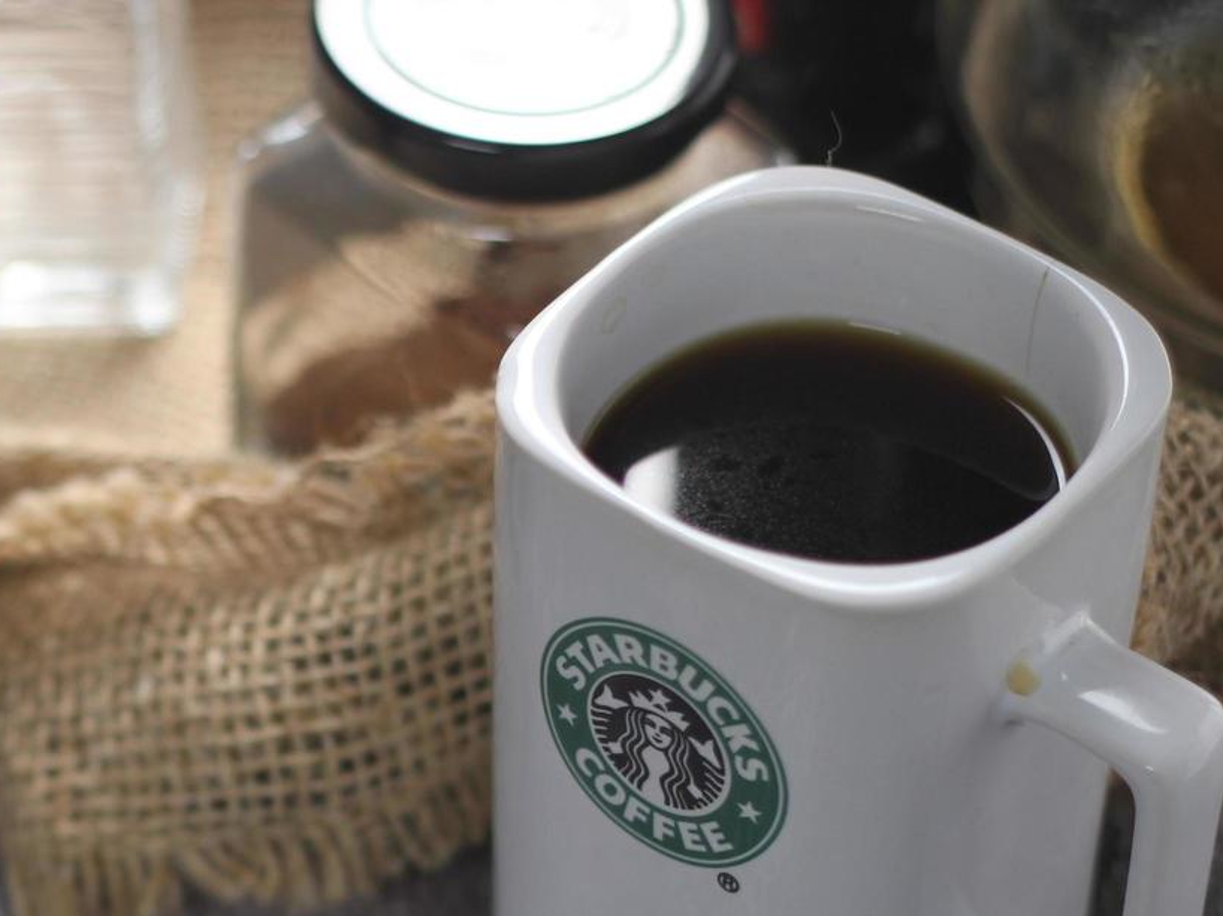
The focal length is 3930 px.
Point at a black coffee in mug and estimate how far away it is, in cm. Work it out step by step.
Location: (830, 444)
Opposite edges: (592, 426), (1068, 462)
Apparent size = sqrt((1068 - 592)^2 + (462 - 426)^2) = 477 px
Physical size ≈ 6.1 cm
Distance = focal length * physical size / apparent size = 3930 * 6.1 / 477 = 50.3 cm
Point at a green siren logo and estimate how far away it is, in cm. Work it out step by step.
Location: (663, 743)
Opposite edges: (553, 632), (764, 850)
Apparent size = sqrt((764 - 553)^2 + (850 - 632)^2) = 303 px
Physical size ≈ 3.8 cm
Distance = focal length * physical size / apparent size = 3930 * 3.8 / 303 = 49.3 cm
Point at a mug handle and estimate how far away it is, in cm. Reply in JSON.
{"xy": [1157, 874], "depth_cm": 47.9}
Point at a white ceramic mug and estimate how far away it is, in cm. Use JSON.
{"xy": [836, 729], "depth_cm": 47.3}
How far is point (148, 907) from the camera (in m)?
0.601
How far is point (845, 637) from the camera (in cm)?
46.2
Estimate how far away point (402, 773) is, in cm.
59.4
